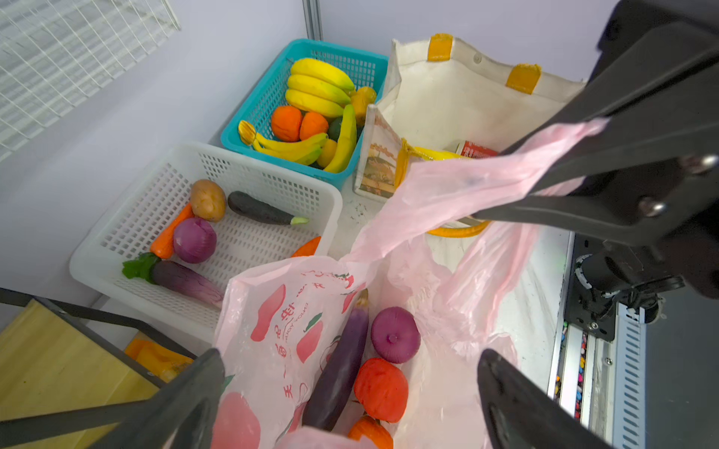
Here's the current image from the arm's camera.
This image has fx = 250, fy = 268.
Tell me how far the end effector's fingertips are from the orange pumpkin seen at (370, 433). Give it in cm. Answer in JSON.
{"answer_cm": 29.9}
